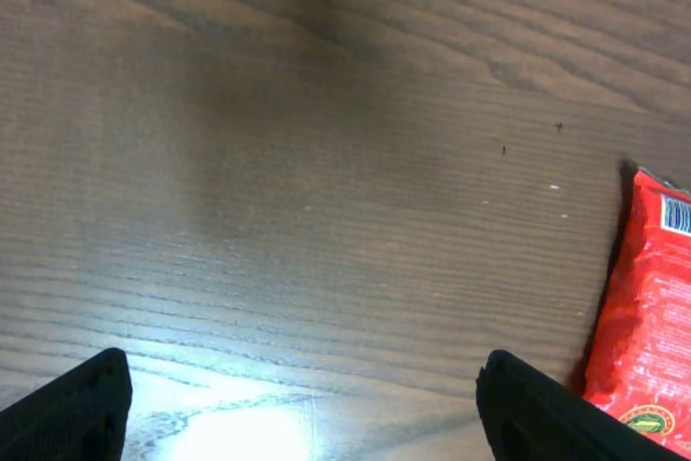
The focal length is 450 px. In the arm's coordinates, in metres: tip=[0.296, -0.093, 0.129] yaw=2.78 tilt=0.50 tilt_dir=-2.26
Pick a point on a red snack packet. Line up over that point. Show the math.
Red snack packet: at (664, 362)
Going straight down, the gripper lands at: (253, 285)
Error right in the image ≈ 0.219 m
Error up in the image ≈ -0.041 m
Image right, in the arm's axes = (cos(yaw), sin(yaw)) = (cos(2.78), sin(2.78)) = (-0.935, 0.354)
Image up, in the arm's axes = (-sin(yaw), cos(yaw)) = (-0.354, -0.935)
Move = error right · image right + error up · image up = 0.219 · (-0.935, 0.354) + (-0.041) · (-0.354, -0.935) = (-0.190, 0.116) m
Goal = tip + move = (0.296, -0.093) + (-0.190, 0.116) = (0.106, 0.023) m
Distance to move = √((-0.190)² + 0.116²) = 0.223 m
Lined up before moving (within 0.02 m)? 0.223 ≥ 0.02, so no
